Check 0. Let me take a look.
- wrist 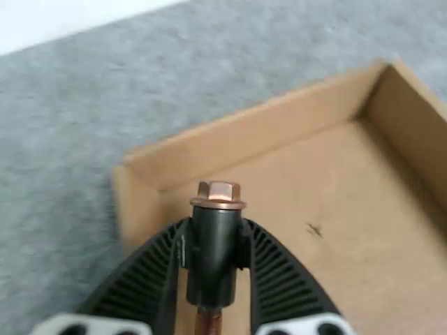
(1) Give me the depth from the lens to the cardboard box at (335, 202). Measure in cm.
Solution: 17.8 cm
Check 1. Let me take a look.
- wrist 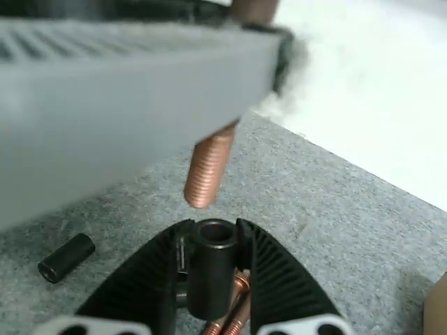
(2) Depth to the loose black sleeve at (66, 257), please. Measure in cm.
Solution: 21.6 cm
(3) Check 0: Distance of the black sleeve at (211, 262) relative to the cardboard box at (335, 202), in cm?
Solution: 9.2 cm
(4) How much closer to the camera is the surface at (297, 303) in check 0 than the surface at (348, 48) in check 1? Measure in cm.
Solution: 33.1 cm
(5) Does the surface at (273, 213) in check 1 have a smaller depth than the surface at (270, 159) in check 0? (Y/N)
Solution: N
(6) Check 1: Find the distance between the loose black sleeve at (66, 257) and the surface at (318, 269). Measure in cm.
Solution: 20.2 cm
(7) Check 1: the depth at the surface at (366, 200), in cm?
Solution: 39.1 cm
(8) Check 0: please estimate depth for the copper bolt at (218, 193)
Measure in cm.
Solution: 11.9 cm
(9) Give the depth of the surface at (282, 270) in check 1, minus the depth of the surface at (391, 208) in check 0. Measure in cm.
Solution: -7.5 cm
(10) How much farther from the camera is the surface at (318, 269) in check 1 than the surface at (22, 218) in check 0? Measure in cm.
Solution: 7.3 cm
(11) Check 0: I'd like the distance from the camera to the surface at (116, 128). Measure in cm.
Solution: 23.2 cm
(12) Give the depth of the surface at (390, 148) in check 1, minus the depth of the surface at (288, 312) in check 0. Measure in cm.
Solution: 34.8 cm
